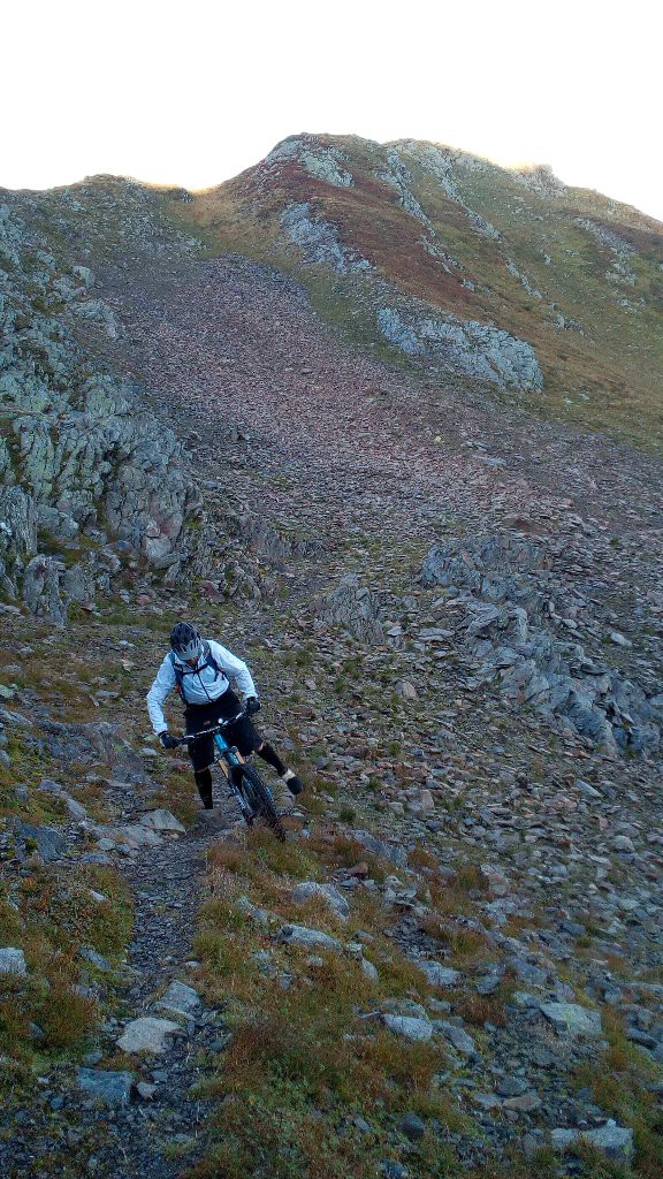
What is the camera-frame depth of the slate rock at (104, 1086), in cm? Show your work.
Edges: (76, 1082), (131, 1088)
True size across the view ≈ 37.4 cm
Size in the image = √((131 − 76)² + (1088 − 1082)²) = 55 px
Focal length ≈ 680 px
Distance from the camera = focal length × true size / size in the image = 680 × 37.4 / 55 = 462.4 cm
